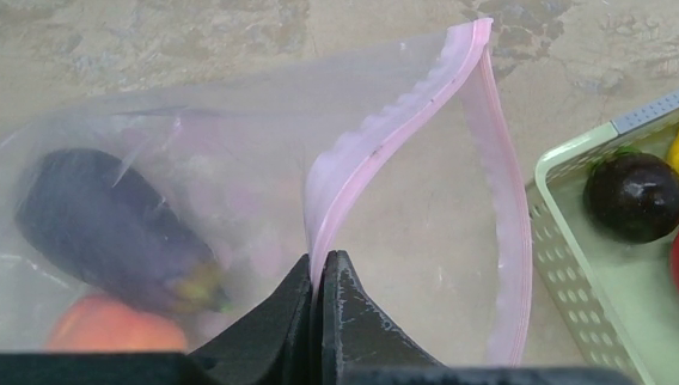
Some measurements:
The distance from the camera to the peach seen at <108, 328> is 11 inches.
The scene depth at the purple eggplant seen at <108, 230> is 12 inches.
The distance between the camera and the dark round fruit seen at <636, 196> comes out to 13 inches.
